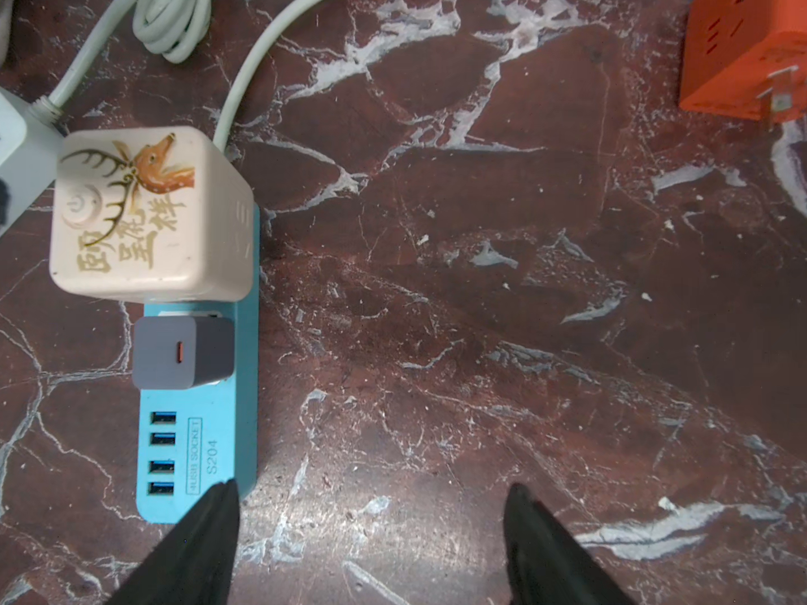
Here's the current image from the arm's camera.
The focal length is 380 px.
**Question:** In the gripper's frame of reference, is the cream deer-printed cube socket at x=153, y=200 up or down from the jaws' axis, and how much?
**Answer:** up by 5.3cm

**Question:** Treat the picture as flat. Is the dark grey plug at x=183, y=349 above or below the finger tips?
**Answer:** above

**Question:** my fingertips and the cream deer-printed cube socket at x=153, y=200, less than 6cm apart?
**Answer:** no

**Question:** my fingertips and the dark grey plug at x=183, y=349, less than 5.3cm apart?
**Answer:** no

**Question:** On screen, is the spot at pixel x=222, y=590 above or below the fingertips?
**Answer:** below

